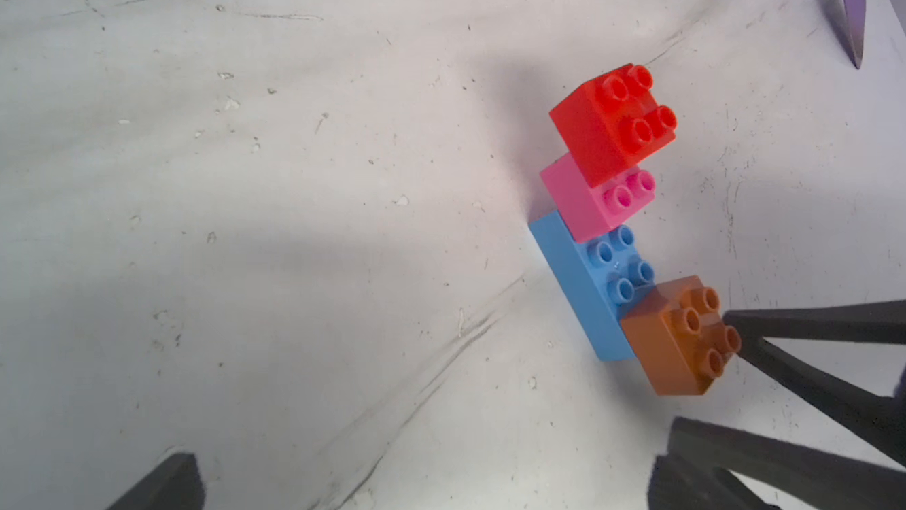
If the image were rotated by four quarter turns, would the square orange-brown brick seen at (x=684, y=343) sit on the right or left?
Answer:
right
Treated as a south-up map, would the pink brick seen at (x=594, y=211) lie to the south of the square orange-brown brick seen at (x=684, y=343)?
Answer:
yes
